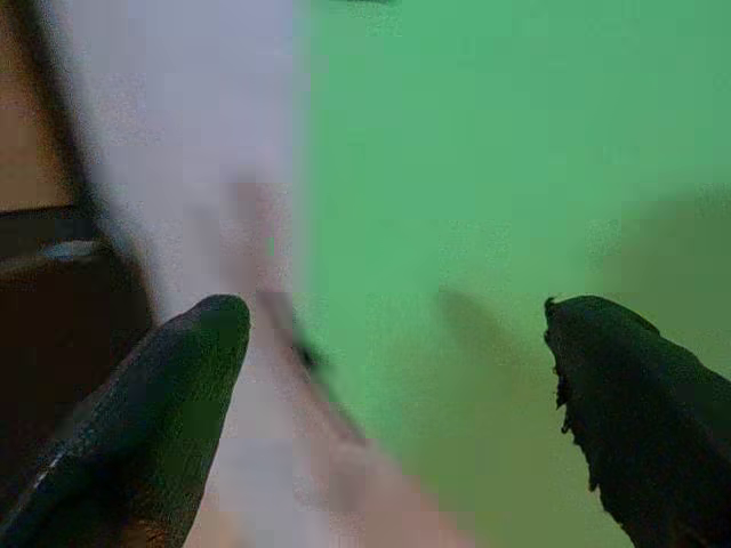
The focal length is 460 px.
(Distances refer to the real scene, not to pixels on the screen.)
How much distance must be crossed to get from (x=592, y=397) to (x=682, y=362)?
0.056 ft

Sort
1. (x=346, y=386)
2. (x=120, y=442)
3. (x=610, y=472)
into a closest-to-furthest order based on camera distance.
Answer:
(x=120, y=442)
(x=610, y=472)
(x=346, y=386)

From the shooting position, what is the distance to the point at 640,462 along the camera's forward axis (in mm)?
70

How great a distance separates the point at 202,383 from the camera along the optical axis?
0.232ft

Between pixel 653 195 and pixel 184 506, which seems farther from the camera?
pixel 653 195

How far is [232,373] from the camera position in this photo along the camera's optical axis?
8.8 centimetres

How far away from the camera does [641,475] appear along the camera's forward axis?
2.74 inches

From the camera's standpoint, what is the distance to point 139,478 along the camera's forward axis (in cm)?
5.8

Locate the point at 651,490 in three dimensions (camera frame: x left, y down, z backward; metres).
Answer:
(-0.042, 0.033, -0.068)

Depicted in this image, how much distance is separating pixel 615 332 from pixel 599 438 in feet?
0.063

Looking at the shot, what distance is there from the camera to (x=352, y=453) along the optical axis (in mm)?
327

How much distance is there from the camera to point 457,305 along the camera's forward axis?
0.192m

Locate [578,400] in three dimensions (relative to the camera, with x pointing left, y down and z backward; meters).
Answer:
(-0.040, 0.025, -0.088)

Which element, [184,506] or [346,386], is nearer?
[184,506]

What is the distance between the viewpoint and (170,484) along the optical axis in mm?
63

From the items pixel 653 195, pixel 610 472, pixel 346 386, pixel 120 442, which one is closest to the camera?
pixel 120 442

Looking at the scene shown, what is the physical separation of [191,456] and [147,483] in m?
0.010

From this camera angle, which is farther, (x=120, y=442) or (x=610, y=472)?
(x=610, y=472)

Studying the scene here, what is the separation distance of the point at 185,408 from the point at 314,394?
283 millimetres

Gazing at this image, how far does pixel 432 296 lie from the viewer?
0.667 ft

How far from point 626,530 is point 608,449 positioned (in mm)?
12

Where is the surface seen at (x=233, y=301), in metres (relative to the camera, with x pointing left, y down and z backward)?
(0.028, 0.007, -0.098)
